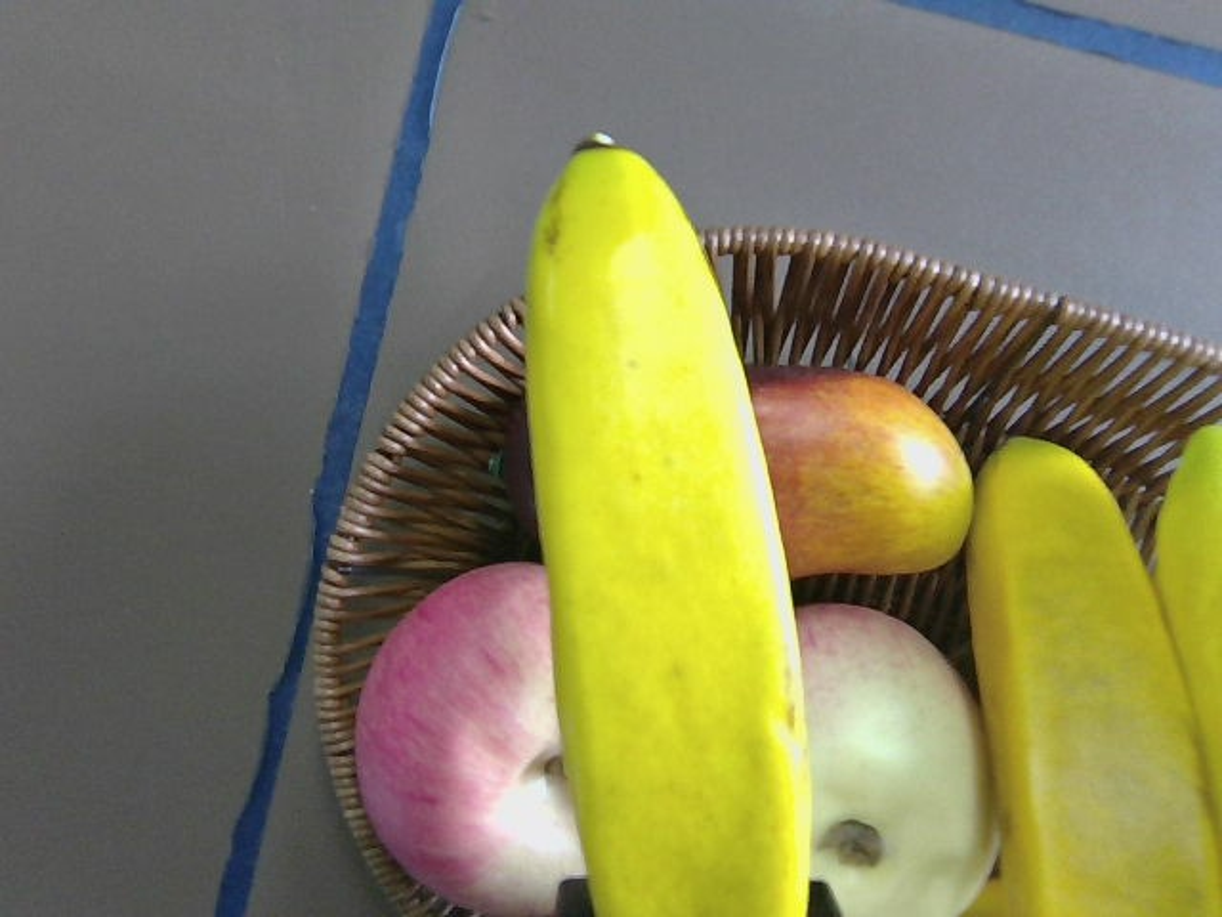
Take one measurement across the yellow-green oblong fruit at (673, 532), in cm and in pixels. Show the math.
Physical size: about 3.3 cm
Opposite edges: (543, 546), (775, 522)
Apparent size = sqrt((775 - 543)^2 + (546 - 522)^2) = 233 px
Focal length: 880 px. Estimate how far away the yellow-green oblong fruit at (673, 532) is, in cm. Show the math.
Depth = focal length * physical size / apparent size = 880 * 3.3 / 233 = 12.5 cm
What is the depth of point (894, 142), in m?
0.263
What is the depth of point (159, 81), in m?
0.271
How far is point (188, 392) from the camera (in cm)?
27.8
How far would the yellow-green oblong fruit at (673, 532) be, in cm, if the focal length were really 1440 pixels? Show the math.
Depth = focal length * physical size / apparent size = 1440 * 3.3 / 233 = 20.4 cm
